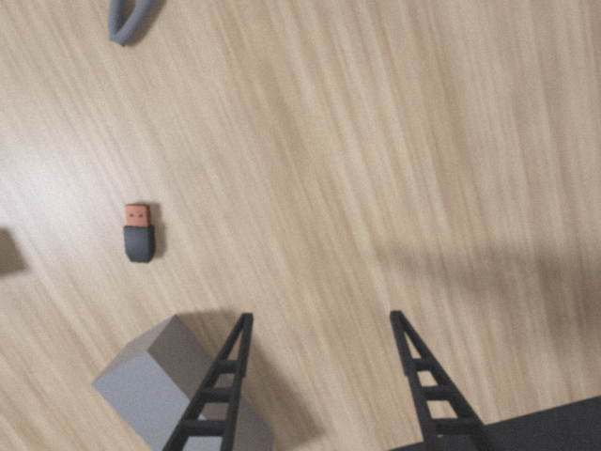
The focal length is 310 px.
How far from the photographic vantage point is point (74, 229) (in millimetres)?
182

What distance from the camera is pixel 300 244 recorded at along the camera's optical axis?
0.180 m

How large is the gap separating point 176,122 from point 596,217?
236mm

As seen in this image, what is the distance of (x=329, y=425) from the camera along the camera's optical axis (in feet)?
0.697

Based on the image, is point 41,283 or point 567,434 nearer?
point 41,283

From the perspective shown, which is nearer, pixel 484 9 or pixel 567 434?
pixel 484 9

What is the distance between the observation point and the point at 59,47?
0.157 meters

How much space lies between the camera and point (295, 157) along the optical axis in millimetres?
168

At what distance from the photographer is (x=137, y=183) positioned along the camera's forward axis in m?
0.174

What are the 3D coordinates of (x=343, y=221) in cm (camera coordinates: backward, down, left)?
(-17.6, -0.2, -2.4)

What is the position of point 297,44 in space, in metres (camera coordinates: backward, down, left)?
(-0.154, -0.090, 0.002)

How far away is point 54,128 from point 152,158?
2.12 inches

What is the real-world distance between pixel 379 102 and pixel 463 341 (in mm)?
152

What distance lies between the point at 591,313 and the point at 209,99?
0.829 ft

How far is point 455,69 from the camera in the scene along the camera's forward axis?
6.09 inches

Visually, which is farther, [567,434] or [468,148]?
[567,434]

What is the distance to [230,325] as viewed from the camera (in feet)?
0.639
